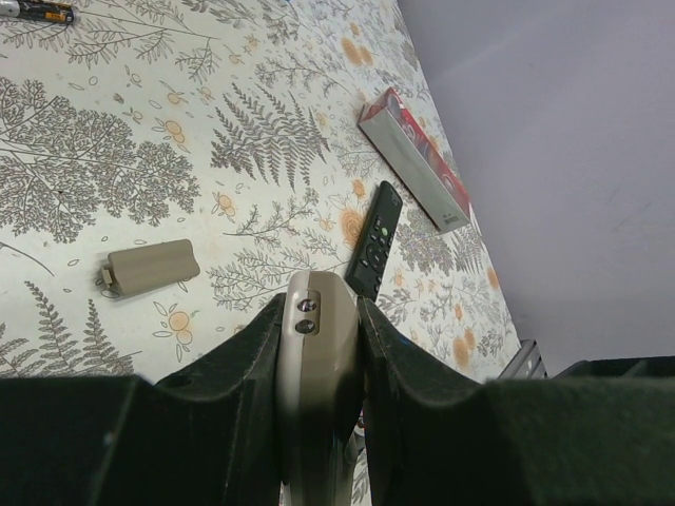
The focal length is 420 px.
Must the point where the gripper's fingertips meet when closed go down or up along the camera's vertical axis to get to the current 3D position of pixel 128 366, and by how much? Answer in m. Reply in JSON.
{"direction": "down", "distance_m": 0.038}

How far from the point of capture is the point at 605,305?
651 mm

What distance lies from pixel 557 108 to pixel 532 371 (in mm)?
430

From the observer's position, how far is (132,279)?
8.57 inches

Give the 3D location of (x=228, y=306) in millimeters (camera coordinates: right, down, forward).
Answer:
(-66, 32, 270)

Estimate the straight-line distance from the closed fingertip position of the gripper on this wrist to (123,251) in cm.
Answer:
12.9

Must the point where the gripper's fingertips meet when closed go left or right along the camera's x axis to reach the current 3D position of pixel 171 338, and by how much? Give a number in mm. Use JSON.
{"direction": "left", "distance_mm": 88}

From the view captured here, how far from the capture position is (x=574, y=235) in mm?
662

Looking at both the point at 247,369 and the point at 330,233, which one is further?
the point at 330,233

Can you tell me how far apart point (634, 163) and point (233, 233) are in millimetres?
617

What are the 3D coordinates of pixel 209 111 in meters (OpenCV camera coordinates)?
(-0.090, -0.109, 0.309)

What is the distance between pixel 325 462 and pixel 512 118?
0.726 meters

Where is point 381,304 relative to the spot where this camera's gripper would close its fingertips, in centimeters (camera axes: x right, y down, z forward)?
(5.2, 2.8, 25.6)

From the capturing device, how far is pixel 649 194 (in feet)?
1.963

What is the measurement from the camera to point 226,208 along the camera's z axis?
0.293m

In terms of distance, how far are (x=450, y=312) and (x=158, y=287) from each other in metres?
0.381

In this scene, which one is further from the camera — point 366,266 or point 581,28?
point 581,28

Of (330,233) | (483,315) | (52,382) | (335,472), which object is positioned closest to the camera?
(52,382)

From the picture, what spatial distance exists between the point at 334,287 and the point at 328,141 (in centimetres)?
33.0

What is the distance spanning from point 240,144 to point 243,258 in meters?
0.095

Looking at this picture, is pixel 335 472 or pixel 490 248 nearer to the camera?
pixel 335 472

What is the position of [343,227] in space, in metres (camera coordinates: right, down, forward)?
(0.013, -0.028, 0.396)

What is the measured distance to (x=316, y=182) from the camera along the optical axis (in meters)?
0.386

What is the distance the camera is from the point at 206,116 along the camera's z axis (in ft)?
1.000

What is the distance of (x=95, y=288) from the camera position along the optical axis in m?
0.211

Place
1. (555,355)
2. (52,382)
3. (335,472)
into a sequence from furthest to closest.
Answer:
(555,355), (335,472), (52,382)

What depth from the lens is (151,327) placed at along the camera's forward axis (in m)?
0.227
